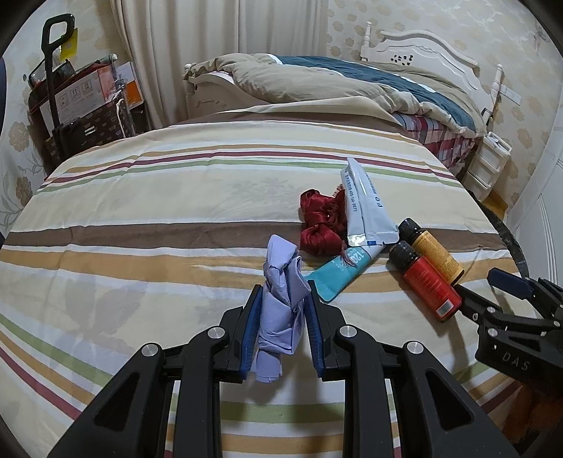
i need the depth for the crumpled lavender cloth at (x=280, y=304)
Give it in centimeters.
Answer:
approximately 9.5cm
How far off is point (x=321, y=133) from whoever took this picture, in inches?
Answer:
approximately 12.5in
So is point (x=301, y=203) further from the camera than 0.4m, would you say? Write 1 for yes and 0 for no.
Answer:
0
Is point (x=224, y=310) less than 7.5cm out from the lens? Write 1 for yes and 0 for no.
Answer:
0
